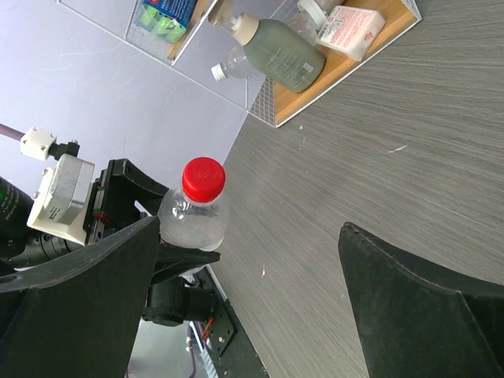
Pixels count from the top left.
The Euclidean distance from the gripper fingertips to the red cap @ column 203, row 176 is 8.6 cm.
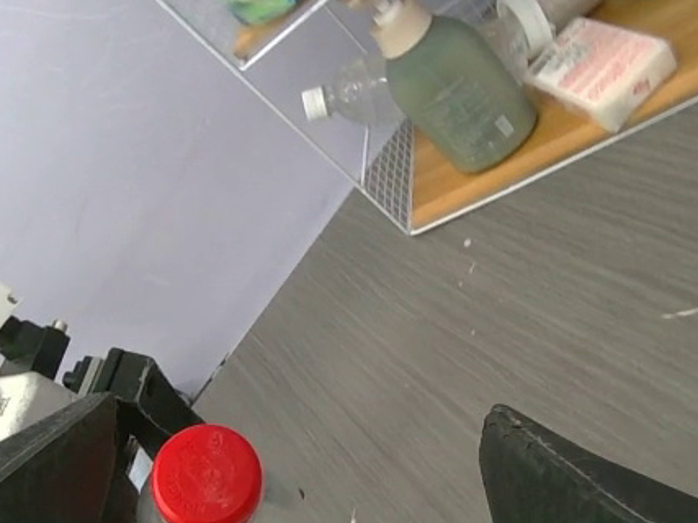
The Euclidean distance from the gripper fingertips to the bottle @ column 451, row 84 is 44.4 cm.
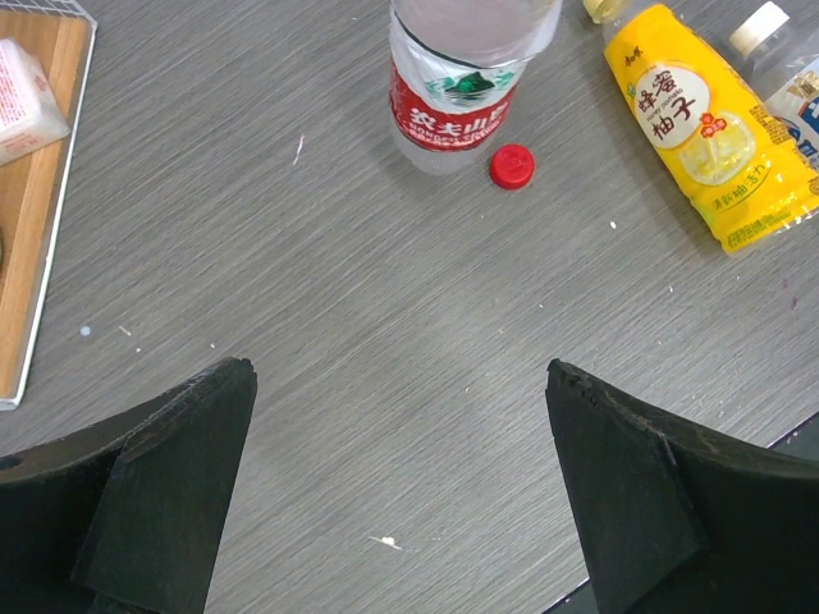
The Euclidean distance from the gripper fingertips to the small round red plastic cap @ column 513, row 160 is 25.6 cm.
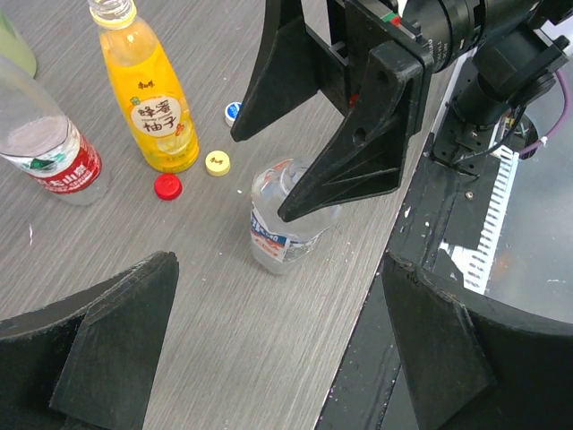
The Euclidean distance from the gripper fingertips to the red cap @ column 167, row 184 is 30.4 cm.
